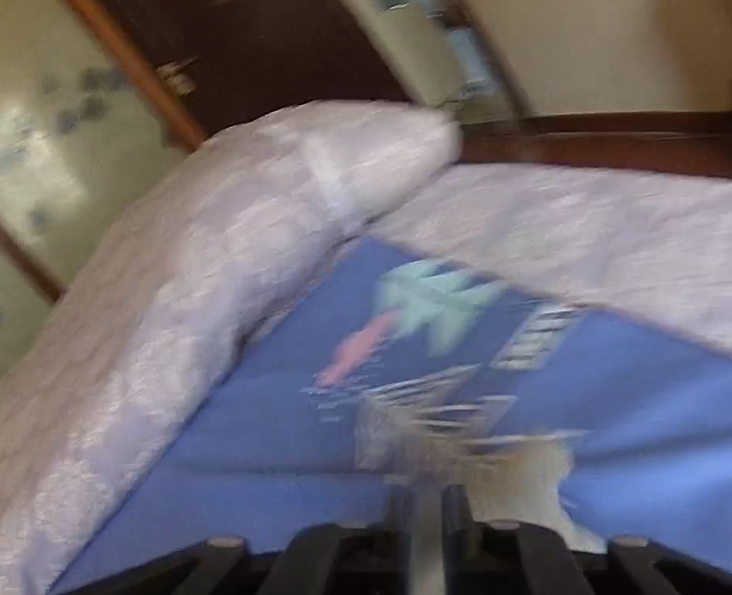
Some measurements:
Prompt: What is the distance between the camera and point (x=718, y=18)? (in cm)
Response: I'd estimate 104.1 cm.

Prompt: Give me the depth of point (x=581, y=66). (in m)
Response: It's 1.561 m away.

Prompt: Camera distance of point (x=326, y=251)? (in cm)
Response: I'd say 68.7 cm.

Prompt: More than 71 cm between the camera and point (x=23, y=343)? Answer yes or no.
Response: Yes.

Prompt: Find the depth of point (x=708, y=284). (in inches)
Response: Its depth is about 11.6 in.

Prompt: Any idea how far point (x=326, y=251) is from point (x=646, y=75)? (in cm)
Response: Looks like 118.6 cm.

